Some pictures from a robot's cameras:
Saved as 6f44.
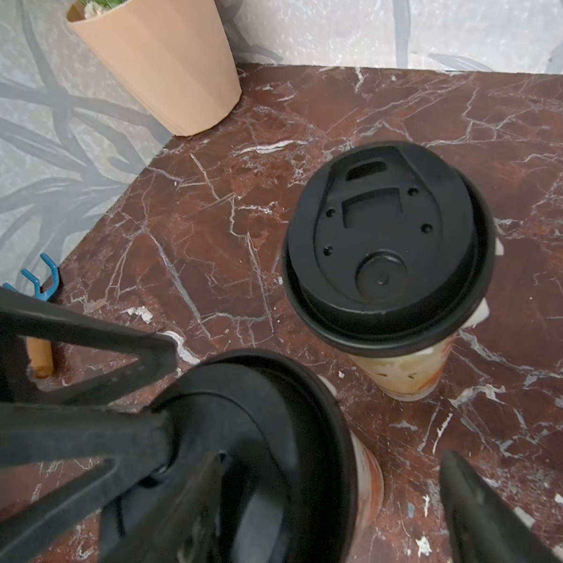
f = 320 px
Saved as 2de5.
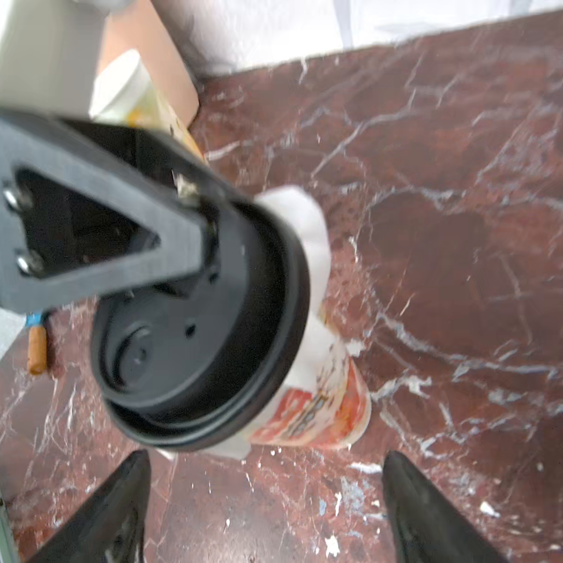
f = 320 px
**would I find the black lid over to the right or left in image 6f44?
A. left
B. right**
B

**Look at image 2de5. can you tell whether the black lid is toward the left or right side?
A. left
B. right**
A

